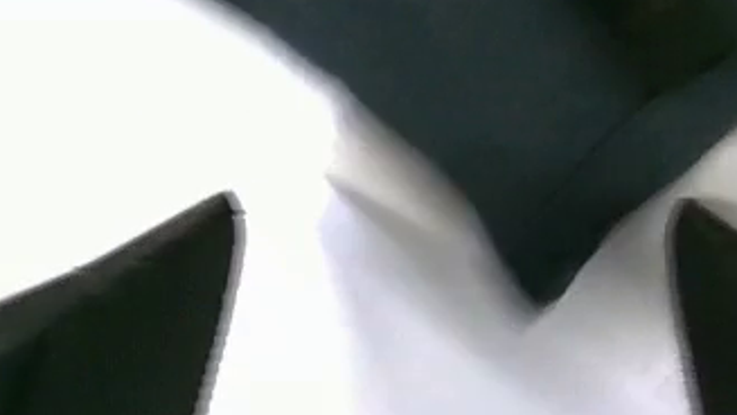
I need to move sideways to line up with the shorts at (524, 224), and the move is 0.012 meters right.
